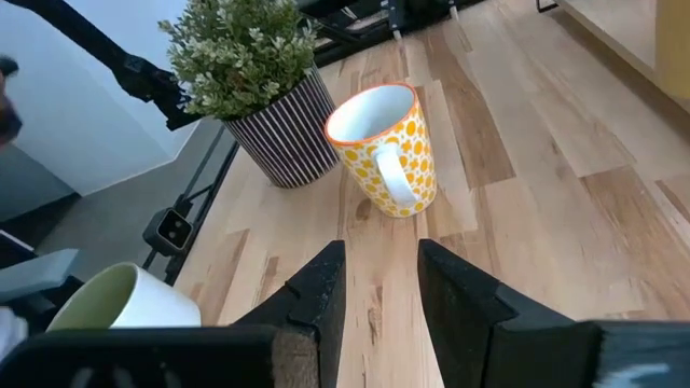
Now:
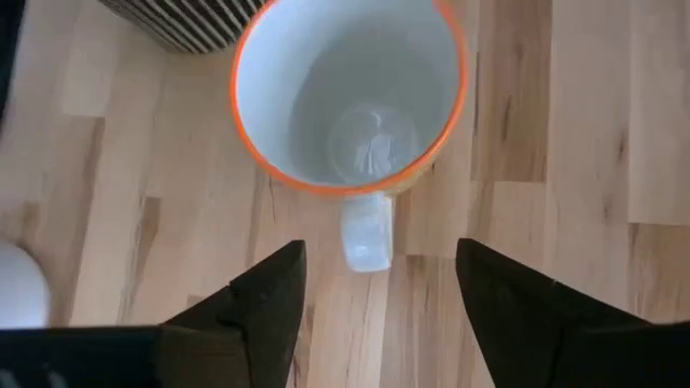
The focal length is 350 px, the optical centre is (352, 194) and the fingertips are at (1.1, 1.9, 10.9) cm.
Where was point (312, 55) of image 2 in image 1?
[362, 131]
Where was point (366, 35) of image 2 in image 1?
[385, 116]
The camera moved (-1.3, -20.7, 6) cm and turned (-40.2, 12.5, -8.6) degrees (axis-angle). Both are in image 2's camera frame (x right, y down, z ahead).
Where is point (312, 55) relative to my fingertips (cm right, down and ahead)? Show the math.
Match in image 1: (362, 131)
Lens distortion: small
With the camera's turn undone = (362, 131) rotated by (40.2, -12.5, 8.6) degrees = (307, -238)
Disparity in y = -238 - 55 = -293 px
Pixels from centre = -238 - 194 = -432 px
Depth = (focal length × move down - pixels from centre × move ahead) / disparity = (350 × (-20.7) - (-432) × 6) / (-293) = (-7245 - (-2592)) / (-293) = -4653 / (-293) = 15.9 cm
Right of the camera = (x - centre x) × depth / focal length = (312 - 352) × 15.9 / 350 = -1.8 cm
Down from the camera = (y - centre y) × depth / focal length = (55 - 194) × 15.9 / 350 = -6.3 cm
From the fingertips = (right, down, depth) - fingertips = (-1.8, -6.3, 15.9) - (1.1, 1.9, 10.9) = (-2.9, -8.2, 5.0) cm
Between the fingers? no
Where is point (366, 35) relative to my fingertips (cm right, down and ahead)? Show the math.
Match in image 1: (385, 116)
Lens distortion: small
With the camera's turn undone = (385, 116) rotated by (40.2, -12.5, 8.6) degrees = (346, -261)
Disparity in y = -261 - 35 = -296 px
Pixels from centre = -261 - 194 = -455 px
Depth = (focal length × move down - pixels from centre × move ahead) / disparity = (350 × (-20.7) - (-455) × 6) / (-296) = (-7245 - (-2730)) / (-296) = -4515 / (-296) = 15.3 cm
Right of the camera = (x - centre x) × depth / focal length = (366 - 352) × 15.3 / 350 = 0.6 cm
Down from the camera = (y - centre y) × depth / focal length = (35 - 194) × 15.3 / 350 = -7.0 cm
From the fingertips = (right, down, depth) - fingertips = (0.6, -7.0, 15.3) - (1.1, 1.9, 10.9) = (-0.5, -8.9, 4.4) cm
Between the fingers? no
